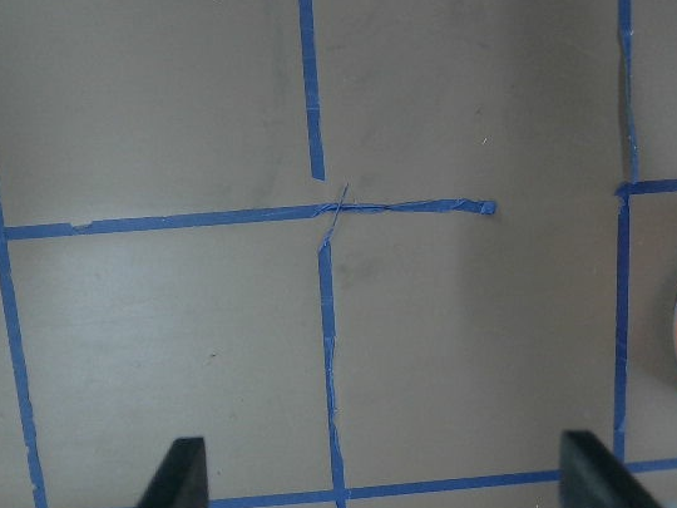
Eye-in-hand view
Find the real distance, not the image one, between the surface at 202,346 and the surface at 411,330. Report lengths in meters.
0.166 m or so.

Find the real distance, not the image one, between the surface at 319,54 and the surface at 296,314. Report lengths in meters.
0.198 m or so.

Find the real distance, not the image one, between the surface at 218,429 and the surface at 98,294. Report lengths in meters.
0.143 m or so.

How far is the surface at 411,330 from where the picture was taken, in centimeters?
It's 46.6 cm away.

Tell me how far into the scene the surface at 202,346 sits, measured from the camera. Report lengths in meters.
It's roughly 0.459 m from the lens.

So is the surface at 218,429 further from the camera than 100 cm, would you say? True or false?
False

